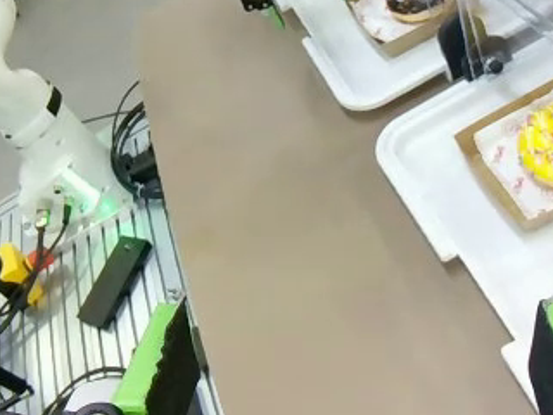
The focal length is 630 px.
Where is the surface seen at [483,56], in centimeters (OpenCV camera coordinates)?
(20.8, -15.1, 59.3)

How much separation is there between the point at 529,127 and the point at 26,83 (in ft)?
2.37

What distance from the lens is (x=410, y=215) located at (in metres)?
0.60

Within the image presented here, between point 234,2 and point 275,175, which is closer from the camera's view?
point 275,175

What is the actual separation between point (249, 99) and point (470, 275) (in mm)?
401

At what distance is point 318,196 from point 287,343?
16.7cm

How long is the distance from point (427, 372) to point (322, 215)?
211 millimetres

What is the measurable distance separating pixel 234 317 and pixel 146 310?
11.67 inches

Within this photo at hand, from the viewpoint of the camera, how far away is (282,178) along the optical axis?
699 mm

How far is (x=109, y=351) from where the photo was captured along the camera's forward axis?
855 mm

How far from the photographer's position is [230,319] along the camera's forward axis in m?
0.62

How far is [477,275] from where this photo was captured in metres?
0.51

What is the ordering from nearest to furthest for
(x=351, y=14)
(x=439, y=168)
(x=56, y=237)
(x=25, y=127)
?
(x=439, y=168) < (x=351, y=14) < (x=25, y=127) < (x=56, y=237)

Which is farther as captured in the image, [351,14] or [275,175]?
[351,14]

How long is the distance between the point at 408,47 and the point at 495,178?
0.24 meters

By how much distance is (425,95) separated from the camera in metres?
0.68

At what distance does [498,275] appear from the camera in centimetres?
51.0

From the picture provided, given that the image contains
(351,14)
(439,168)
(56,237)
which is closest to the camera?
(439,168)

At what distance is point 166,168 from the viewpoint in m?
0.80

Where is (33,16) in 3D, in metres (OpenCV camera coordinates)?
(-1.646, -1.231, 3.835)

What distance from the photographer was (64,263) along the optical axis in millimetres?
1003

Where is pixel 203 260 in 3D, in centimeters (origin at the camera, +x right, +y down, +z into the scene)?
(-8.0, 5.8, 68.0)

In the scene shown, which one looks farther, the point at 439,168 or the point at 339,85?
the point at 339,85
